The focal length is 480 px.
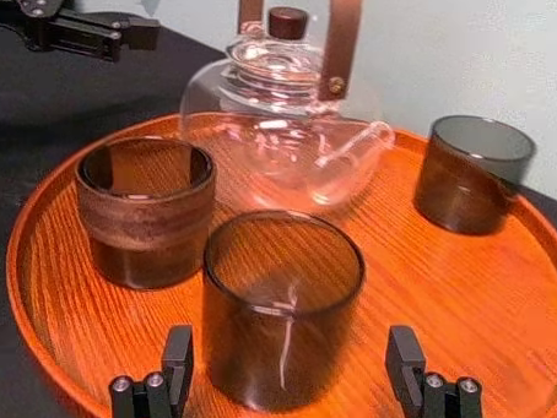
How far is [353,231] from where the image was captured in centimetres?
32.0

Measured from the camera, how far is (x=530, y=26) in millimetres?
366

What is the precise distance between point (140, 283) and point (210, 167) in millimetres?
71

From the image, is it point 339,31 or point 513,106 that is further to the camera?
point 513,106

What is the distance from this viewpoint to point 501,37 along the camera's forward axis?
0.384 metres

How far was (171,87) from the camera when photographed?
519mm

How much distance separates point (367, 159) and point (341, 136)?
28 mm

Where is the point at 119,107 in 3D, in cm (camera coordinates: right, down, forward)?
(-15.5, -9.9, 46.5)

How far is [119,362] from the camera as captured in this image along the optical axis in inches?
8.58

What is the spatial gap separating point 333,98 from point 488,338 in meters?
0.155

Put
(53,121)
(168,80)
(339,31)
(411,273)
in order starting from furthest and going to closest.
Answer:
(168,80) → (53,121) → (411,273) → (339,31)

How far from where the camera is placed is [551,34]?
14.05 inches

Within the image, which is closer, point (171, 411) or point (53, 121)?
point (171, 411)

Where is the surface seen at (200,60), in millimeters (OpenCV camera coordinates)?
(-99, -188, 606)

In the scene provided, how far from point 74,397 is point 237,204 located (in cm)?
15.7

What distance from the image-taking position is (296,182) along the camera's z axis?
0.974ft

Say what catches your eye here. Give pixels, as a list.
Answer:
- glass [281, 307]

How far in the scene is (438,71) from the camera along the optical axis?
1.426 ft
